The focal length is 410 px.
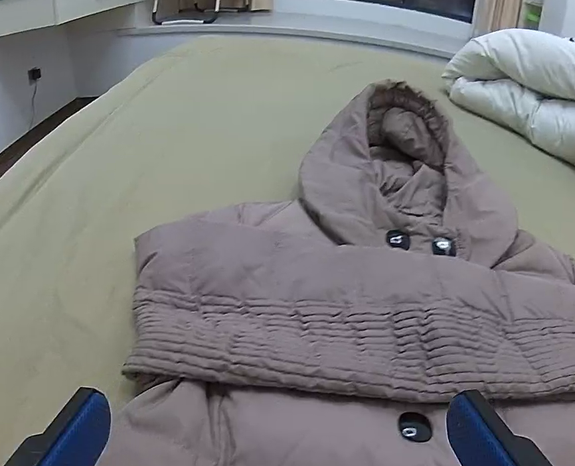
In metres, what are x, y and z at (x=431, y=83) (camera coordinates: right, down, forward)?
(0.439, -0.473, 1.129)

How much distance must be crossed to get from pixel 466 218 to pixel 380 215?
0.099 m

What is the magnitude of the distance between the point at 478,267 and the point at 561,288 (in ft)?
0.293

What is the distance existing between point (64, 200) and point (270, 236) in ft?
0.984

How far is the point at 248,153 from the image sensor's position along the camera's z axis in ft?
1.936

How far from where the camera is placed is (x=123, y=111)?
75.7cm

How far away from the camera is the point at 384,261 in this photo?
0.340 meters

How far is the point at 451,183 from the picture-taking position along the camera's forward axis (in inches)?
18.18

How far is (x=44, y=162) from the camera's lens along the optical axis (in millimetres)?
561

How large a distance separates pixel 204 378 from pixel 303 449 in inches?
2.84

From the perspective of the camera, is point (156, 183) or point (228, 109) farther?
point (228, 109)

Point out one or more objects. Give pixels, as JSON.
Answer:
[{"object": "olive bed sheet", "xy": [24, 261]}]

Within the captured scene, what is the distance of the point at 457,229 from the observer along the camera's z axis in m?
0.397

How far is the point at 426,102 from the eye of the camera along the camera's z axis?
57.5cm

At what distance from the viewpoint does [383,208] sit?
407 mm

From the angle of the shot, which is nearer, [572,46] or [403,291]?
[403,291]

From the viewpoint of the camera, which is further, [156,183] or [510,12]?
[510,12]

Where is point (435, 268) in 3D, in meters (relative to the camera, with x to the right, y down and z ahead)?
(0.130, 0.030, 0.338)
